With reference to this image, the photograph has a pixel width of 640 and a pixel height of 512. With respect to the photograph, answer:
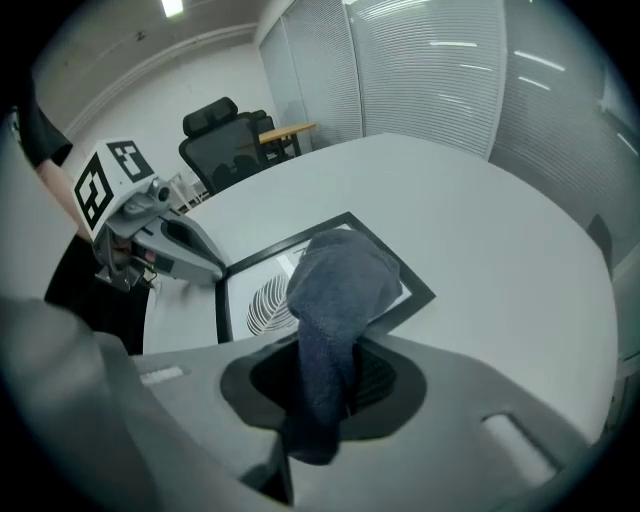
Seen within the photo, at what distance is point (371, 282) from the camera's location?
0.314ft

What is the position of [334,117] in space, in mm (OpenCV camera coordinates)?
(137, -1587, 1427)

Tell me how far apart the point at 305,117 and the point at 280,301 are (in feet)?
8.947

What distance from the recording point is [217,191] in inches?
33.53

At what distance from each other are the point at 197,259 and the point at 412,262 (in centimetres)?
23.1

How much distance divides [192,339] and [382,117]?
1.663m

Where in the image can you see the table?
(480, 231)

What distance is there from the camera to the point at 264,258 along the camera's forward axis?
7.41 inches

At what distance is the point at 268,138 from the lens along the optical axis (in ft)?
3.825

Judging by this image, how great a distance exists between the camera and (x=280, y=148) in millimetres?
1797

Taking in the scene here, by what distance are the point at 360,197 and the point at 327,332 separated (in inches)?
9.00

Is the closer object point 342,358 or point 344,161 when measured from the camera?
point 342,358

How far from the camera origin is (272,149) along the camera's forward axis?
2.073 m

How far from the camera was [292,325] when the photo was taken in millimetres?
138

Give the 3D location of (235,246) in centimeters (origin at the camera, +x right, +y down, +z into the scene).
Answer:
(-13.8, -1.0, 22.0)

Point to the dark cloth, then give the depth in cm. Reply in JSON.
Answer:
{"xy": [335, 281], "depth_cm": 9.1}

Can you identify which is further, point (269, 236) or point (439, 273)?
point (269, 236)

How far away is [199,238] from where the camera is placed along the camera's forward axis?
15.7 centimetres
